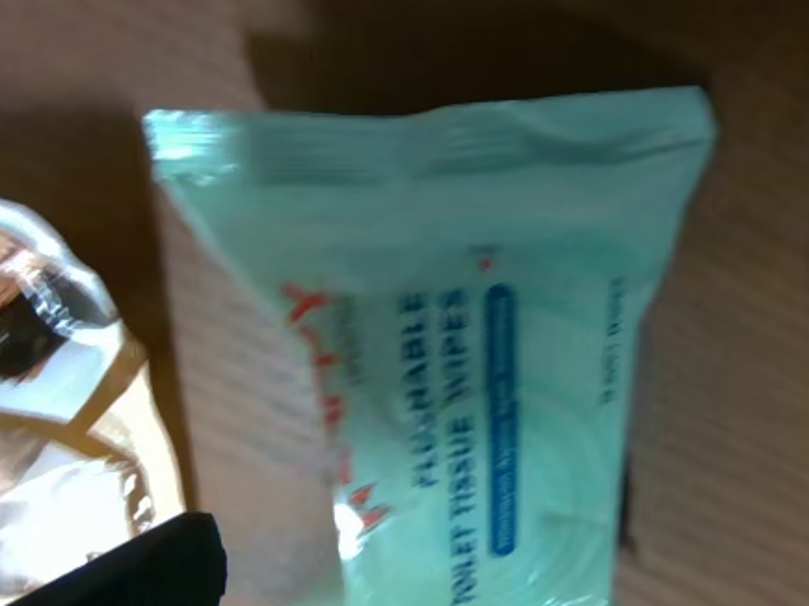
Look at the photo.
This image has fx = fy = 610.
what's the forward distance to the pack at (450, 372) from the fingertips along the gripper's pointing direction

0.8 centimetres

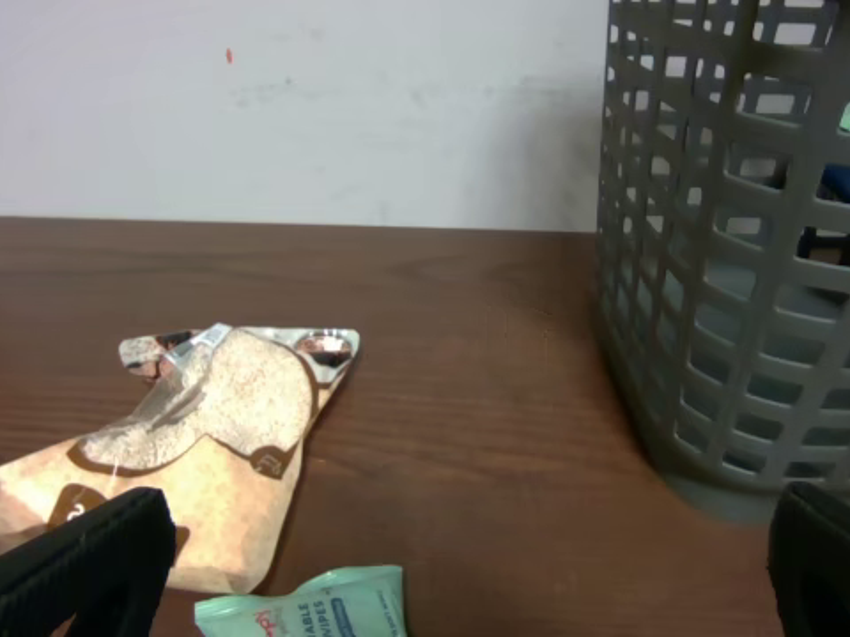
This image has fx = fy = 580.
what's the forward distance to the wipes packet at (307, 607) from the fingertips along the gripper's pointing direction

7.9 centimetres

